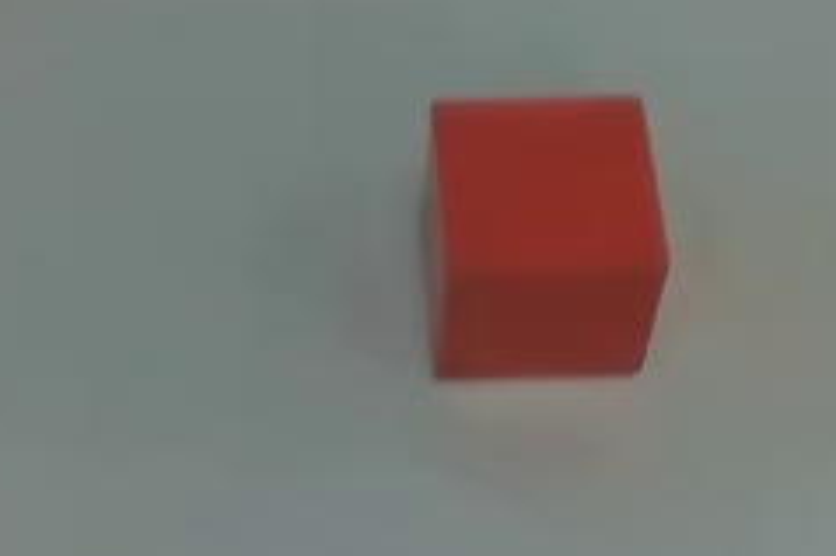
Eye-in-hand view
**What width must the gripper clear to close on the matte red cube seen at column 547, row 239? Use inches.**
1.6

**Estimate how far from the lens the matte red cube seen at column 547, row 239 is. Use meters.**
0.370

